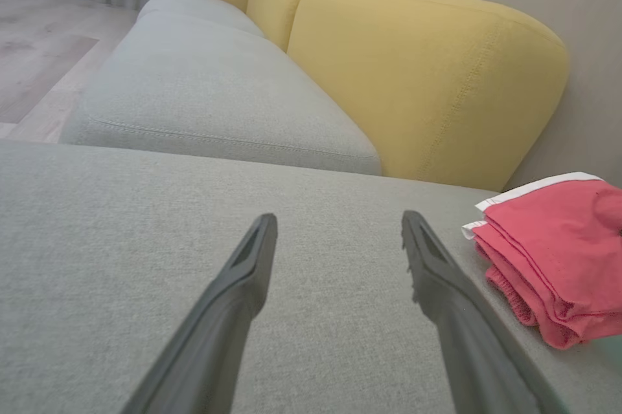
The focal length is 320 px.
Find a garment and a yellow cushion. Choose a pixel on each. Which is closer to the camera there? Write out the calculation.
Garment: at (586, 288), depth ≈ 25.1 cm
Yellow cushion: at (438, 65), depth ≈ 61.6 cm
Comparison: 25.1 < 61.6
Closer: garment
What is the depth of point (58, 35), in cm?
167.7
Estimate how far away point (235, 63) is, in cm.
76.3
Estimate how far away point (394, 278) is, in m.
0.270
